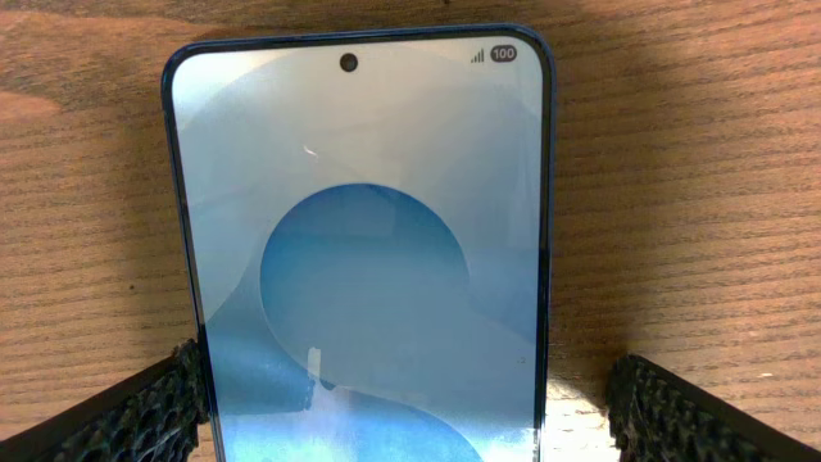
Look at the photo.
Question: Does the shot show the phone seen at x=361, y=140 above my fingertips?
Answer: Yes

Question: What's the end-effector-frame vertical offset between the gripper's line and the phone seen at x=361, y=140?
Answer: Up: 5.2 cm

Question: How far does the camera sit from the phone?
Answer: About 8.1 cm

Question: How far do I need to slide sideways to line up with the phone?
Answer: Left: 0.9 cm

